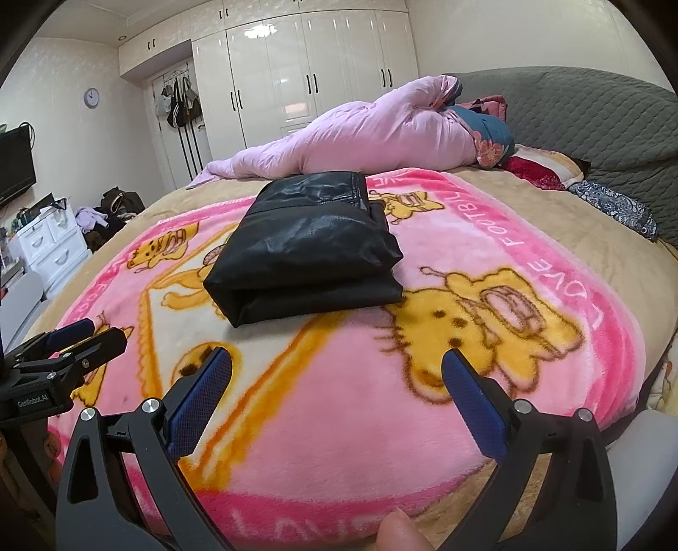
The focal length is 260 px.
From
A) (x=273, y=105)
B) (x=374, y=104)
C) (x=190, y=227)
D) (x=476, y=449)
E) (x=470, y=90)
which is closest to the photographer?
(x=476, y=449)

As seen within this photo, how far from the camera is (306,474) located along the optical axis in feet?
0.494

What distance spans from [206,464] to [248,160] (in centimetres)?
128.4

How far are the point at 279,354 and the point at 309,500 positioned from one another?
0.480ft

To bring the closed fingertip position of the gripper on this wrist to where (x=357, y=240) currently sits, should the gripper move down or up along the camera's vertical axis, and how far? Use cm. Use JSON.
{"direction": "up", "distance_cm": 7.5}

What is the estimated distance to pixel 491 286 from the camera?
0.287m

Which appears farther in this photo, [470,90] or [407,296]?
[470,90]

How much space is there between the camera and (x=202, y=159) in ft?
9.220

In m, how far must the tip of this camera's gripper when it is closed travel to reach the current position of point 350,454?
0.097

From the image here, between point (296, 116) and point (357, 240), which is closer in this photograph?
point (357, 240)

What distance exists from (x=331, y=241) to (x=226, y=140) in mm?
2778

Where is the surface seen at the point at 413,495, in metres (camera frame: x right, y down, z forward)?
(0.053, 0.149, 0.127)

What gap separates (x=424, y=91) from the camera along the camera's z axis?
2.637 ft

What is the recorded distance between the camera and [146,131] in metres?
2.342

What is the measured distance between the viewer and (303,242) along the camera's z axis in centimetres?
26.2

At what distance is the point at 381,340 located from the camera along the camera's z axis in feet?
0.807

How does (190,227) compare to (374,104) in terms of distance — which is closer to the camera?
(190,227)

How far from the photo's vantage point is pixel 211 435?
0.587 ft

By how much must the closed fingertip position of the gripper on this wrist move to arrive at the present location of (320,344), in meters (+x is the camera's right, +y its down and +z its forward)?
(-0.018, 0.029, 0.124)

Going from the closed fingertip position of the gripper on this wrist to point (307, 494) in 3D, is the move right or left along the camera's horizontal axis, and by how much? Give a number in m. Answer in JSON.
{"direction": "left", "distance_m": 0.022}

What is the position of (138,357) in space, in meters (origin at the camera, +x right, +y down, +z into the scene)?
(-0.265, 0.105, 0.261)

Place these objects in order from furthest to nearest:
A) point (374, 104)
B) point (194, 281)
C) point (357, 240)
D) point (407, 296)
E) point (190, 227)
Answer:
point (374, 104)
point (190, 227)
point (194, 281)
point (407, 296)
point (357, 240)

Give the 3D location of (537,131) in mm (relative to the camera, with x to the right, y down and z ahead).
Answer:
(1030, -759, 869)

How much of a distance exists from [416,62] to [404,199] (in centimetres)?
278.1

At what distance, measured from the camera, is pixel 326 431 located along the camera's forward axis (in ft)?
0.578

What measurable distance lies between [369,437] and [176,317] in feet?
1.044

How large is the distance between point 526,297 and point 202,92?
3.098 meters
